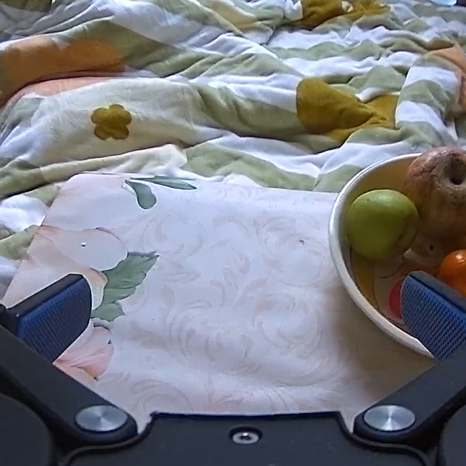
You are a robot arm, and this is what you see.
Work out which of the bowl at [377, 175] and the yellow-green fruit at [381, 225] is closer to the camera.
yellow-green fruit

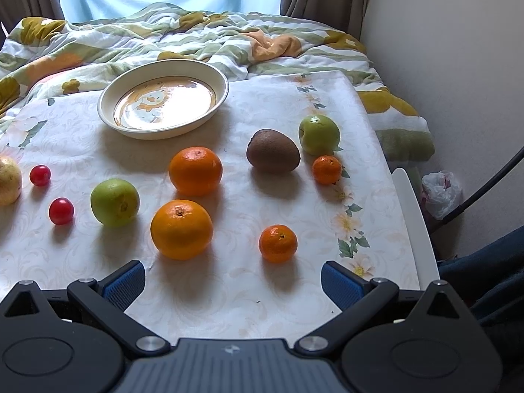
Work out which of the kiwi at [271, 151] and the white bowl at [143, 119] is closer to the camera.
kiwi

